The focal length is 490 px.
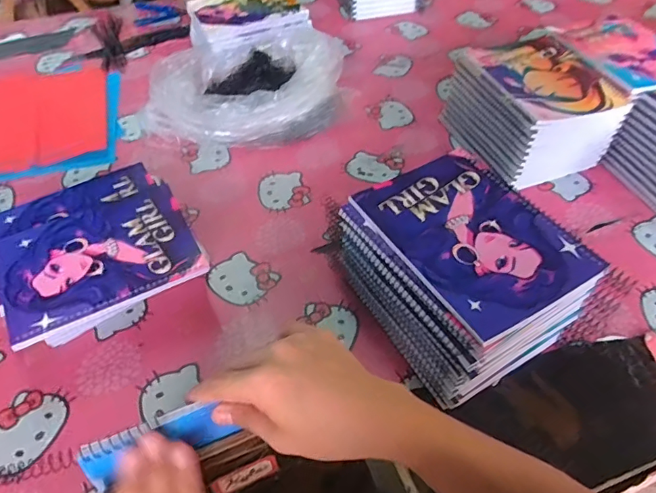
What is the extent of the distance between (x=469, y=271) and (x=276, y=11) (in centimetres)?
72.1

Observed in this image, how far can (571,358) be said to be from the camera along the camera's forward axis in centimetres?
52.8

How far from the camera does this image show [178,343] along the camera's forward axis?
21.80 inches

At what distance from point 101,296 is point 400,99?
618 millimetres

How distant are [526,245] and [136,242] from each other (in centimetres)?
41.0

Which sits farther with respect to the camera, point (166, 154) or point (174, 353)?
point (166, 154)

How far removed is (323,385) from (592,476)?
0.330 m

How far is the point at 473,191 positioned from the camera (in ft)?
1.641

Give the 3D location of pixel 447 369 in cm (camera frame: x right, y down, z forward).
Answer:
(11.0, 11.3, 44.8)

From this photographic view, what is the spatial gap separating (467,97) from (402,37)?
14.49 inches

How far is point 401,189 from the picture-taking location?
503 millimetres

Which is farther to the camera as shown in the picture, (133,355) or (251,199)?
(251,199)

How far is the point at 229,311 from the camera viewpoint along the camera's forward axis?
58.1cm

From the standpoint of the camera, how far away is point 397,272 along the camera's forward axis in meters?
0.455

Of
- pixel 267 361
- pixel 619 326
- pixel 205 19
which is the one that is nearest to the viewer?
pixel 267 361

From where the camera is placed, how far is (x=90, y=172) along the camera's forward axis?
75.8cm

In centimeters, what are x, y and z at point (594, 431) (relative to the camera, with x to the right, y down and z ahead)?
(26.8, 18.6, 49.1)

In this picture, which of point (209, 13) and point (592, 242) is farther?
point (209, 13)

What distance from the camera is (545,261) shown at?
43.8 centimetres

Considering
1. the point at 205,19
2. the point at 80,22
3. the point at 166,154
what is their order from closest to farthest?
the point at 166,154 → the point at 205,19 → the point at 80,22

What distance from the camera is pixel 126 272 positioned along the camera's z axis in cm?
51.7

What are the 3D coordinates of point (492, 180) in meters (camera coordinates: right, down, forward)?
(0.171, -0.069, 0.507)

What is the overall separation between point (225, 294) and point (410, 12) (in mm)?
829
